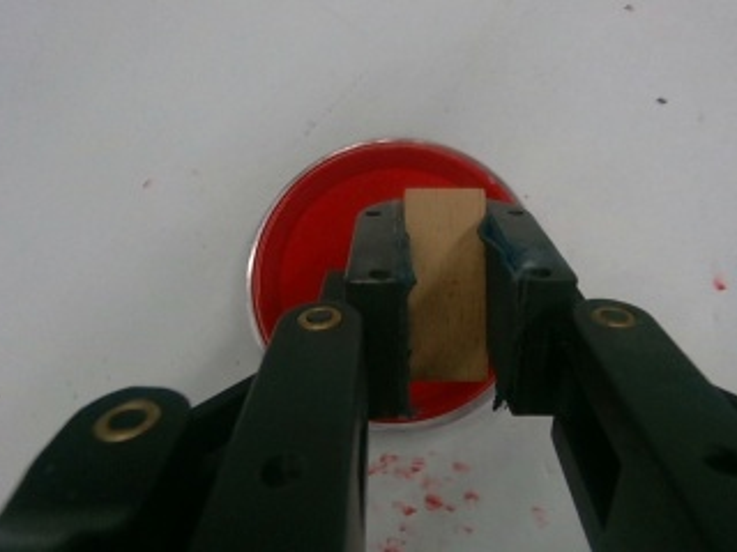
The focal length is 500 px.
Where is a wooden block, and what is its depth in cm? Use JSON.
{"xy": [443, 212], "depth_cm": 10.4}
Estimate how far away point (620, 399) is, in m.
0.062
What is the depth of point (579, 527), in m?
0.134
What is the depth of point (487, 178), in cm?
13.8
